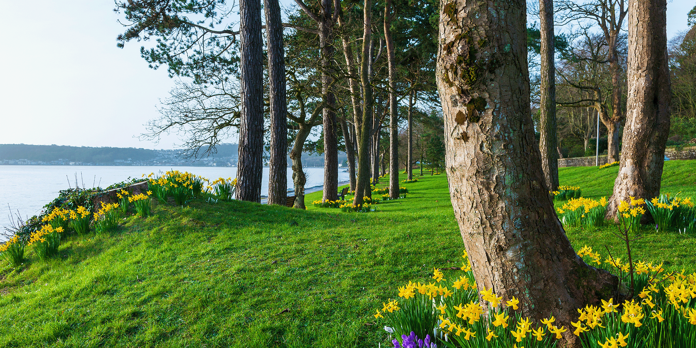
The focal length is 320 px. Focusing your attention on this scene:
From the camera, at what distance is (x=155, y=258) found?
421cm

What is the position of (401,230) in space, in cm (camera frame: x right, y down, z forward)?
(87, 92, 519)

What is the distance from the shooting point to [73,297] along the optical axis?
338cm

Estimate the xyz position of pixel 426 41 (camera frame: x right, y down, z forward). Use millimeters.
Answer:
(3621, -6164, 14875)

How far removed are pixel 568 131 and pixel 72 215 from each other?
36.6 meters

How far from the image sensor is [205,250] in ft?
14.3

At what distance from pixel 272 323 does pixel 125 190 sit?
5.40 m

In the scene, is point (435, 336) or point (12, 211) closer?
point (435, 336)

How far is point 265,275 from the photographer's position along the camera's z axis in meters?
3.51

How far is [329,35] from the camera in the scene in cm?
1030

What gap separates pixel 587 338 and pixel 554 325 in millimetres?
146

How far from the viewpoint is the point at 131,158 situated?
52125 mm

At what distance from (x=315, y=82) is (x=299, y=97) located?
855 mm

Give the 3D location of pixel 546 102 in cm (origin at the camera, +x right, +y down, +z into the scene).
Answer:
(479, -172, 773)

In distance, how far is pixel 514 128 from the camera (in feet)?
5.61

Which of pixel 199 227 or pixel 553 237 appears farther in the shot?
pixel 199 227

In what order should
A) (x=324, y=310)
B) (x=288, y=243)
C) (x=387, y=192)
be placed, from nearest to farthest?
(x=324, y=310) < (x=288, y=243) < (x=387, y=192)

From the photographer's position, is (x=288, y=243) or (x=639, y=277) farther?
(x=288, y=243)

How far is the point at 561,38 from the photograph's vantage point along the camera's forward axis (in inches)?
591

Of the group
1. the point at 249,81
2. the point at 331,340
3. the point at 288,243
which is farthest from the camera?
the point at 249,81

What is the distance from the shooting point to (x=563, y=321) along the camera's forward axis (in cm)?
172

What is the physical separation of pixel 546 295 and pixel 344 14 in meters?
13.2

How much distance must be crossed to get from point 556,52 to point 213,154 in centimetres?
1734
